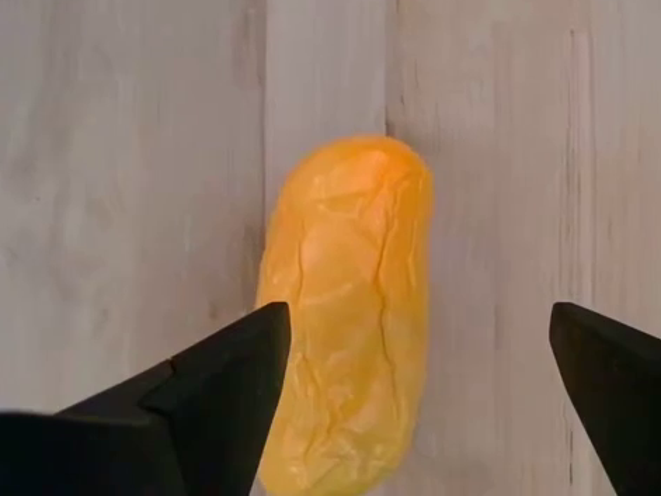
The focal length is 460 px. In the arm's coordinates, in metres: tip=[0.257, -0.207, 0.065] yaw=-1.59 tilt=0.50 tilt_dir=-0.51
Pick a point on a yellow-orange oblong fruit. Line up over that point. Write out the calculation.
Yellow-orange oblong fruit: at (343, 266)
Spot straight below the gripper: (400, 321)
Offset right in the image ~ -0.016 m
Offset up in the image ~ 0.015 m
Image right, in the arm's axes = (cos(yaw), sin(yaw)) = (cos(-1.59), sin(-1.59)) = (-0.019, -1.000)
Image up, in the arm's axes = (-sin(yaw), cos(yaw)) = (1.000, -0.019)
Move = offset right * image right + offset up * image up = -0.016 * (-0.019, -1.000) + 0.015 * (1.000, -0.019) = (0.015, 0.016) m
Target = tip + move = (0.257, -0.207) + (0.015, 0.016) = (0.272, -0.191) m
Length of the move = sqrt(0.015**2 + 0.016**2) = 0.022 m
Lined up to begin with (within 0.02 m)? 0.022 >= 0.02, so no
